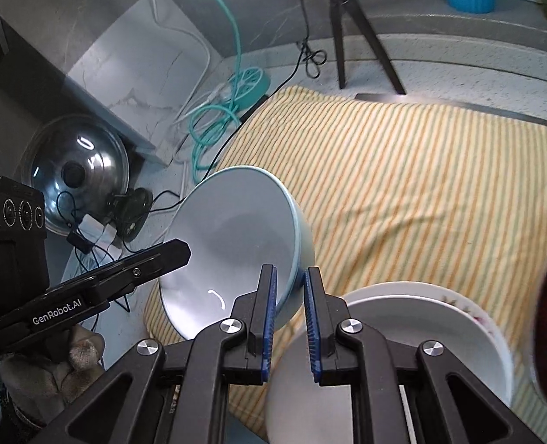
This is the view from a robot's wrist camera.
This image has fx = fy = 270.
[request] Calculate the distance from the surface at (308, 139) to the surface at (386, 8). Give it in cm.
[reply] Roughly 28.1cm in a straight line.
[request] Please identify which of the surface at (180, 202) and the surface at (410, 302) is nearest the camera.
[reply] the surface at (410, 302)
[request] Tell me if the surface at (386, 8) is nearer to the camera than 80cm.
[reply] yes
[request] How much further away from here is the surface at (222, 28) than the surface at (308, 139)? Give it in cm.
[reply] The surface at (222, 28) sits 14.9cm further back.
[request] What's the depth to the surface at (391, 351)? Give it in cm.
[reply] Around 7.1cm.
[request] I'd like the distance from the camera to the surface at (240, 199). Give it in cm.
[reply] The camera is 17.5cm from the surface at (240, 199).
